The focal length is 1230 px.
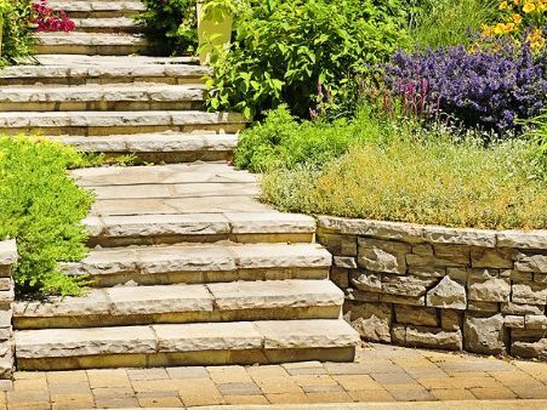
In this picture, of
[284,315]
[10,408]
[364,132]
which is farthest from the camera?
[364,132]

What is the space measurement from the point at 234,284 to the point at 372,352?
88 centimetres

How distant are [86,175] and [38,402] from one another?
321 centimetres

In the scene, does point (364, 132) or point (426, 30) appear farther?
point (426, 30)

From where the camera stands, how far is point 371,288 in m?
7.21

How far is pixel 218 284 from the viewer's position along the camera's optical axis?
7.05 m

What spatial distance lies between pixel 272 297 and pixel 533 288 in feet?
4.89

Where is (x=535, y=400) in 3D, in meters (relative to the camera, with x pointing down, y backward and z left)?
(0.98, -6.12, -1.31)

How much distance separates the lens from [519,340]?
23.2ft

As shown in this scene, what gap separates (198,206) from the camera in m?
7.82

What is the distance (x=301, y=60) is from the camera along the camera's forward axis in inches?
377

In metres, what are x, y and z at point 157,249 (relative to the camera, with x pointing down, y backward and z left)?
(0.26, -7.22, 0.68)

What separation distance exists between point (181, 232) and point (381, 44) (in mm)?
3110

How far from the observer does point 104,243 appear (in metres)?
7.23

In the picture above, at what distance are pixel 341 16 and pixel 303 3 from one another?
1000 mm

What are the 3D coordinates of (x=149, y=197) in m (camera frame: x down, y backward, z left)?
(-0.05, -8.11, 0.81)

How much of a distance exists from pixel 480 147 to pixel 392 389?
2.68 metres

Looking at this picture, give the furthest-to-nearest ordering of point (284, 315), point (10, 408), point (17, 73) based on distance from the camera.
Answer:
point (17, 73) > point (284, 315) > point (10, 408)

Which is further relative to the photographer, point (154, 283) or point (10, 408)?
point (154, 283)

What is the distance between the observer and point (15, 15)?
1067 centimetres

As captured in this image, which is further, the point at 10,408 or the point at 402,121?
the point at 402,121

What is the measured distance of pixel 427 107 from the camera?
875cm

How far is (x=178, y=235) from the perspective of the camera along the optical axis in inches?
288
